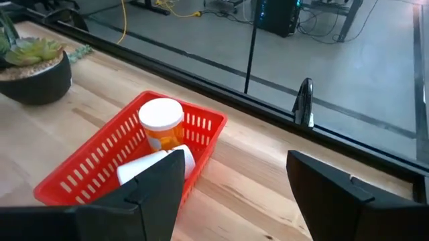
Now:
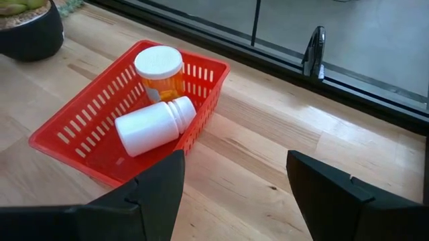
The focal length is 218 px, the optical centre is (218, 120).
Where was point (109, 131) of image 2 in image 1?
[109, 177]
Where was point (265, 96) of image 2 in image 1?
[260, 142]
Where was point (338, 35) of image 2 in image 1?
[327, 73]
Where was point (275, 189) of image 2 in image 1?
[271, 238]
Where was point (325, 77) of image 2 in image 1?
[315, 125]
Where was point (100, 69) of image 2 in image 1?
[104, 116]
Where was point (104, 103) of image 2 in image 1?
[107, 151]
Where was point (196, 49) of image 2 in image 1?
[194, 97]
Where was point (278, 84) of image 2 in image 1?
[271, 130]
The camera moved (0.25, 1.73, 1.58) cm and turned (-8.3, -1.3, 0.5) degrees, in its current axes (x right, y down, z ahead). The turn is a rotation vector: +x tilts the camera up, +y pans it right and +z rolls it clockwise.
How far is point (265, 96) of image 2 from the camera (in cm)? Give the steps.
In image 1: (260, 142)
Lens distortion: small
With the camera's turn undone = (260, 142) rotated by (8.3, 1.3, -0.5) degrees = (265, 110)
Disparity in y = 110 − 96 = 14 px
Pixels from centre = 110 − 120 = -10 px
Depth = (focal length × move down − pixels from centre × move ahead) / disparity = (218 × 1.73 − (-10) × 1.58) / 14 = (377.14 − (-15.8)) / 14 = 392.94 / 14 = 28.1 cm
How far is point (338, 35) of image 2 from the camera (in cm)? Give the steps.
In image 1: (327, 73)
Lens distortion: small
With the camera's turn undone = (327, 73) rotated by (8.3, 1.3, -0.5) degrees = (338, 37)
Disparity in y = 37 − 35 = 2 px, too small to triangulate
Depth by eye ≈ 189.7 cm
